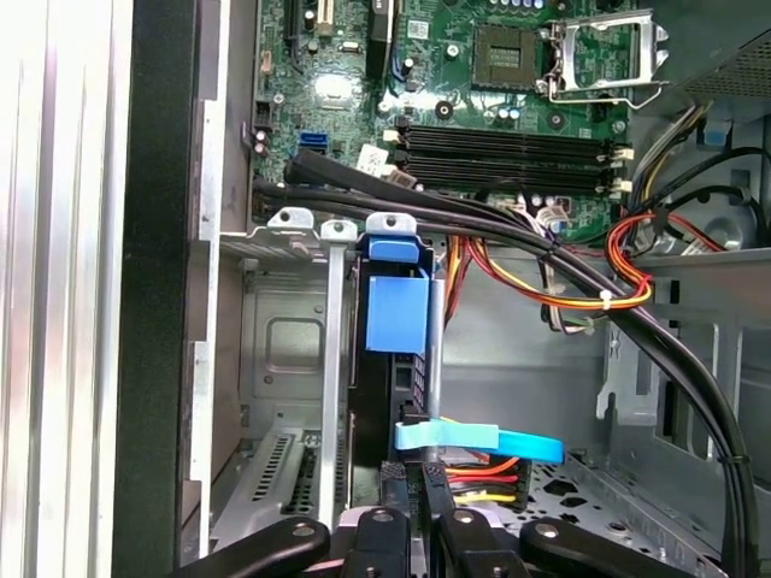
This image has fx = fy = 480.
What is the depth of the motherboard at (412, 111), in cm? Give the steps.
Physical span: about 24.3 cm
Endpoints: (256, 105), (626, 121)
Span in pixels = sqrt((626 - 256)^2 + (121 - 105)^2) = 370 px
Distance from the camera = focal length * physical span / span in pixels = 480 * 24.3 / 370 = 31.5 cm
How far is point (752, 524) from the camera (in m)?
0.19
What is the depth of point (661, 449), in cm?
27.4
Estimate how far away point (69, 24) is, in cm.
30.2
